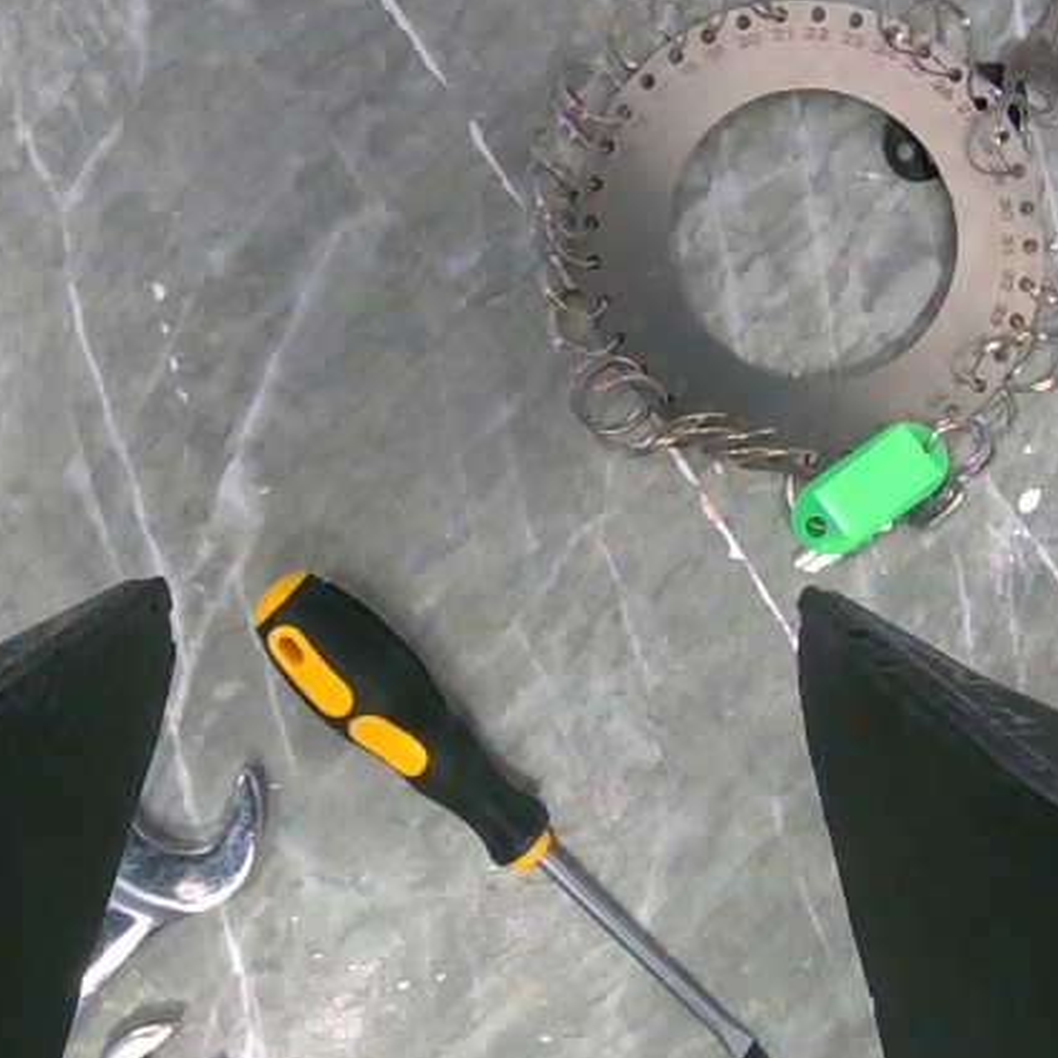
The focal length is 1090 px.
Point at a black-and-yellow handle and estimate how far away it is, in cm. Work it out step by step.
Location: (351, 668)
Edge pixels: (271, 587), (540, 856)
Apparent size = sqrt((540 - 271)^2 + (856 - 587)^2) = 380 px
Physical size: about 10.3 cm
Depth = focal length * physical size / apparent size = 1090 * 10.3 / 380 = 29.5 cm
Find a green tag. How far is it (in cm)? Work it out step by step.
Location: (877, 484)
Edge pixels: (798, 540), (935, 441)
Apparent size = sqrt((935 - 798)^2 + (540 - 441)^2) = 169 px
Physical size: about 4.8 cm
Depth = focal length * physical size / apparent size = 1090 * 4.8 / 169 = 31.0 cm
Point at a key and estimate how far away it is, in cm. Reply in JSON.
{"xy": [1034, 59], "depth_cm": 32.7}
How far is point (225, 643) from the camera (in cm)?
30.7
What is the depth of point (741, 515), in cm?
32.0
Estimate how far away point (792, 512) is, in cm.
31.1
